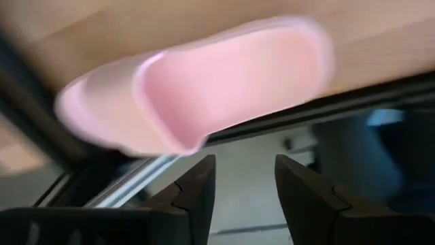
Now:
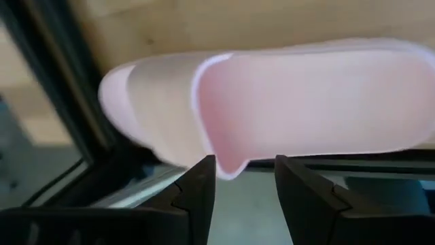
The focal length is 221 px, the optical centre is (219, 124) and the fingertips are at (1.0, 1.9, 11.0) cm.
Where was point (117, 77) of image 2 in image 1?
[71, 92]
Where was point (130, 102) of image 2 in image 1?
[89, 112]
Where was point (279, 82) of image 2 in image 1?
[207, 66]
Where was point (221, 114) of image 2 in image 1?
[170, 103]
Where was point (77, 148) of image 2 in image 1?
[54, 164]
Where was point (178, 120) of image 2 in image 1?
[133, 117]
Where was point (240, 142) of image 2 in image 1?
[193, 123]
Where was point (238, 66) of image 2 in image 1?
[171, 62]
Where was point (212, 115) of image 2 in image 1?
[163, 106]
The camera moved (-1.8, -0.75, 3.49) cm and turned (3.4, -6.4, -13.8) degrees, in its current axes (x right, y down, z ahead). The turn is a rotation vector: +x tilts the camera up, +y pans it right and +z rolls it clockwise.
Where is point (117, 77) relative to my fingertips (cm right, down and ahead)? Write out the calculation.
Same point in image 1: (71, 92)
Lens distortion: small
With the camera's turn undone = (71, 92) rotated by (-3.4, 6.4, 13.8) degrees = (115, 78)
Disparity in x = 115 - 117 = -2 px, too small to triangulate
Depth ≈ 18.6 cm
Right of the camera = (x - centre x) · depth / focal length = (117 - 219) · 18.6 / 221 = -8.6 cm
Down from the camera = (y - centre y) · depth / focal length = (77 - 124) · 18.6 / 221 = -4.0 cm
Offset = (right, down, depth) - fingertips = (-8.6, -4.0, 18.6) - (1.0, 1.9, 11.0) = (-9.6, -5.9, 7.6) cm
If I closed now, would that point be between the fingertips? no
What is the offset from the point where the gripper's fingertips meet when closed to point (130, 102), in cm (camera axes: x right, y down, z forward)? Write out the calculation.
Same point in image 1: (89, 112)
Lens distortion: small
With the camera's turn undone = (89, 112) rotated by (-3.4, 6.4, 13.8) degrees = (125, 99)
Disparity in x = 125 - 130 = -5 px, too small to triangulate
Depth ≈ 17.5 cm
Right of the camera = (x - centre x) · depth / focal length = (130 - 219) · 17.5 / 221 = -7.0 cm
Down from the camera = (y - centre y) · depth / focal length = (102 - 124) · 17.5 / 221 = -1.7 cm
Offset = (right, down, depth) - fingertips = (-7.0, -1.7, 17.5) - (1.0, 1.9, 11.0) = (-8.0, -3.6, 6.5) cm
If I closed now, would that point be between the fingertips? no
